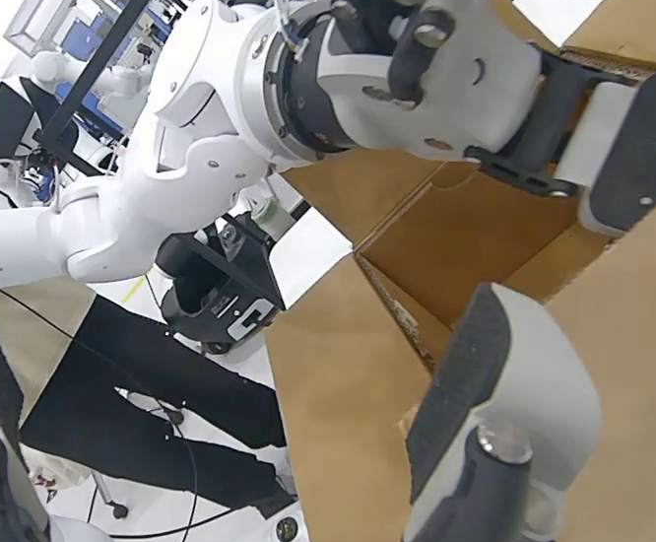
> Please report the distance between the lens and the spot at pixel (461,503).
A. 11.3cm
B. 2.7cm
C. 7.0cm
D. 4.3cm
C.
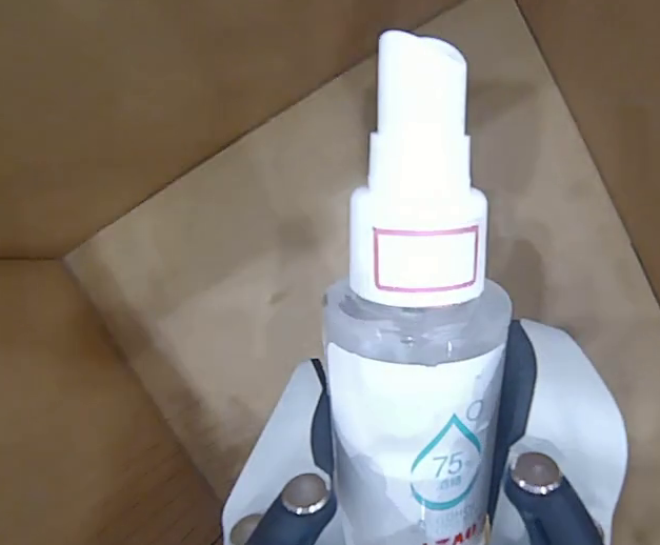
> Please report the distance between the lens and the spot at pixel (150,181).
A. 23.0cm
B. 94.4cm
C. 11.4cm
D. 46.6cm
A.
